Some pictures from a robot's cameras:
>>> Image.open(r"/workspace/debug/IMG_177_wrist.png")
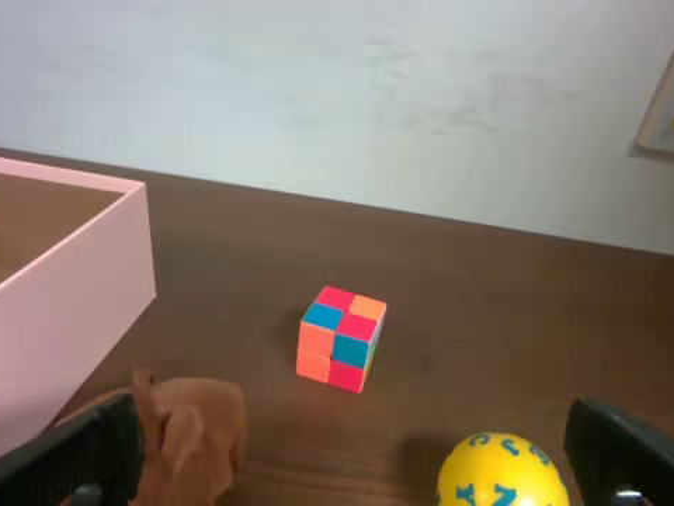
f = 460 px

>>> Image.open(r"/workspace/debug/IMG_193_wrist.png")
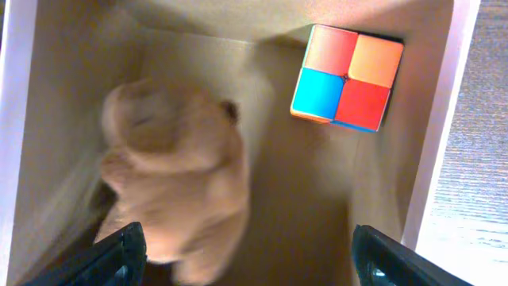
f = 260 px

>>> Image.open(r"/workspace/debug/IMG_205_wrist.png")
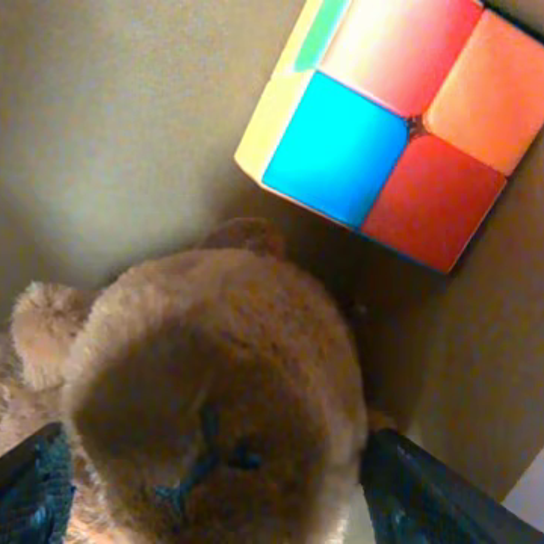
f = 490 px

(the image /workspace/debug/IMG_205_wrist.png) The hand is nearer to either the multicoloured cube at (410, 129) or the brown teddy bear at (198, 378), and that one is the brown teddy bear.
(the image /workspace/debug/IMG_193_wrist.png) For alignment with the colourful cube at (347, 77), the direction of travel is right.
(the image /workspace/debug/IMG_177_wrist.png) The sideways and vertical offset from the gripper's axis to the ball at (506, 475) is 0.07 m right and 0.11 m down.
